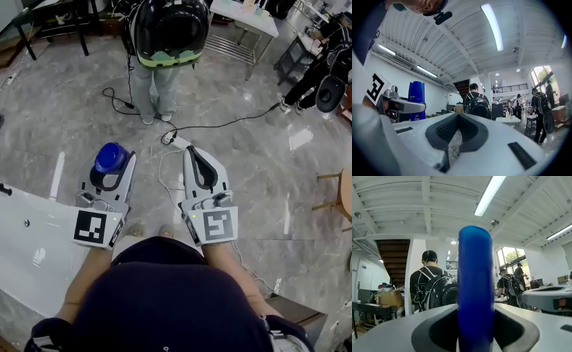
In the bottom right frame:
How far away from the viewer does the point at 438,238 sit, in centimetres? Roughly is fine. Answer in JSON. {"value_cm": 232}
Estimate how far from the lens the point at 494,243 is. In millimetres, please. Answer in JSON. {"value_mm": 2837}
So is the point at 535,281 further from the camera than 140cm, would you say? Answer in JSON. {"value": true}
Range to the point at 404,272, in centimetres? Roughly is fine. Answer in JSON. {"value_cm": 328}
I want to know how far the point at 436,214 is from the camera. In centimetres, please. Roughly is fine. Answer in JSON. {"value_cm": 188}
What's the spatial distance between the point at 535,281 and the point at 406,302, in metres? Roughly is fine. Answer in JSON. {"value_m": 5.48}
